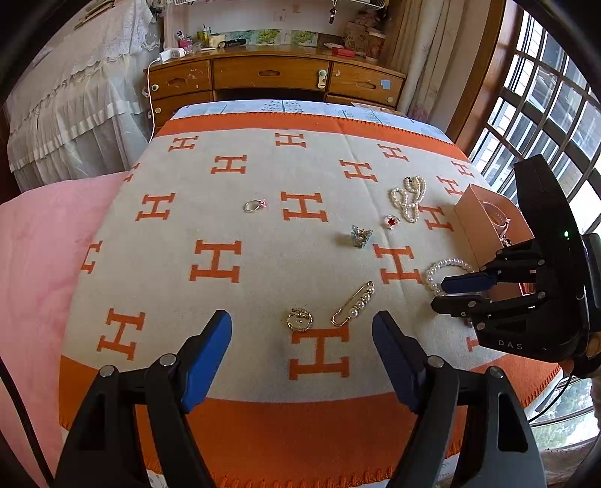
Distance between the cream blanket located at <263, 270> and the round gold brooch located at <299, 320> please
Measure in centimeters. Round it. 5 centimeters
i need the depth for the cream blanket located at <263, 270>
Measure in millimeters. 199 millimeters
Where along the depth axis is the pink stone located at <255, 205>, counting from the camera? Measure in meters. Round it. 0.24 meters
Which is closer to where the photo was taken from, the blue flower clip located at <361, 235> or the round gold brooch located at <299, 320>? the round gold brooch
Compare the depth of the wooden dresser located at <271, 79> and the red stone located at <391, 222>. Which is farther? the wooden dresser
